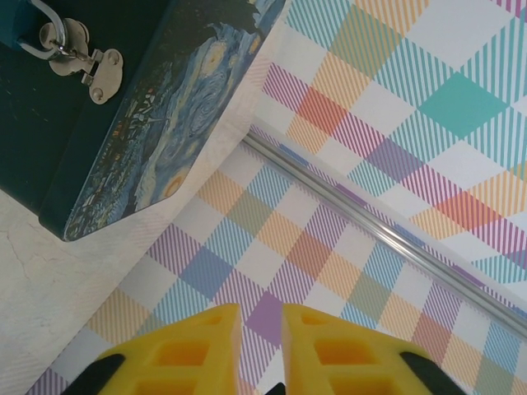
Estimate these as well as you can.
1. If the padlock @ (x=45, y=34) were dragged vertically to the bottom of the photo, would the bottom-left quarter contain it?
yes
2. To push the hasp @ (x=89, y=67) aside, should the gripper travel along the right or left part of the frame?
left
